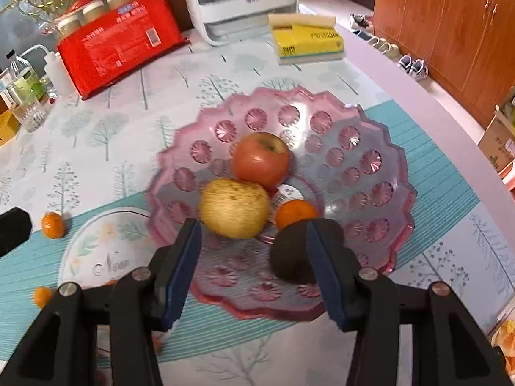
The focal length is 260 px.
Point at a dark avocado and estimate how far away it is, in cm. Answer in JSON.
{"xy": [293, 258], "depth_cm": 20.1}
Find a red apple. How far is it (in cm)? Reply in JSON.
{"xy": [261, 159], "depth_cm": 28.3}
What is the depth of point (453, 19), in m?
1.13
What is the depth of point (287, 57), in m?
0.48
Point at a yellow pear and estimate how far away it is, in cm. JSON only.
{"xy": [233, 208], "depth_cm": 23.9}
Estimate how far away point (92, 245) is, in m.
0.30
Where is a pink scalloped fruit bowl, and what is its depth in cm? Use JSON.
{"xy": [379, 191], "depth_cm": 25.5}
